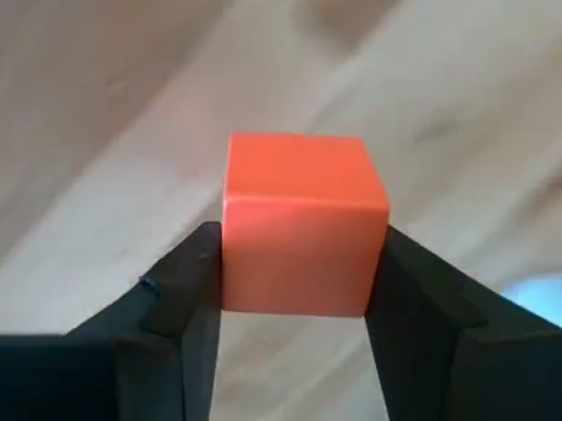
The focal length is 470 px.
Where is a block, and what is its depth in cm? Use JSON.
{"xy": [305, 196], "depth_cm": 8.7}
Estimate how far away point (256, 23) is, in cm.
12.1
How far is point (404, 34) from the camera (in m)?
0.13
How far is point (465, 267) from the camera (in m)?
0.18
